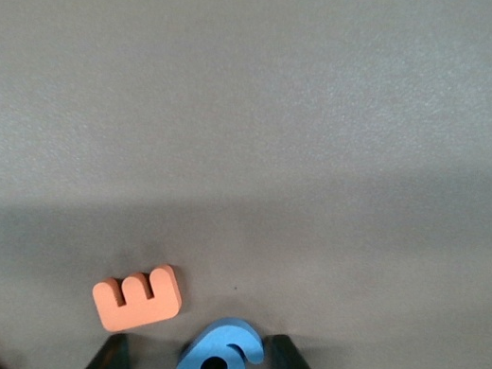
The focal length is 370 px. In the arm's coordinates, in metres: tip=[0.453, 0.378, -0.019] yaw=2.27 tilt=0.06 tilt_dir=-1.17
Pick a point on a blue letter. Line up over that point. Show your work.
Blue letter: at (219, 359)
Where the gripper would land: (201, 348)
Gap right in the picture ~ 0.009 m
Gap up in the picture ~ 0.001 m
Picture right, in the arm's axes = (cos(yaw), sin(yaw)) = (cos(2.27), sin(2.27)) = (-0.644, 0.765)
Picture up, in the arm's axes = (-sin(yaw), cos(yaw)) = (-0.765, -0.644)
Move = gap right * picture right + gap up * picture up = 0.009 * (-0.644, 0.765) + 0.001 * (-0.765, -0.644) = (-0.007, 0.006) m
Target = tip + move = (0.453, 0.378) + (-0.007, 0.006) = (0.446, 0.384) m
Distance to move = sqrt((-0.007)**2 + 0.006**2) = 0.009 m
Lined up before moving (within 0.02 m)? 0.009 < 0.02, so yes
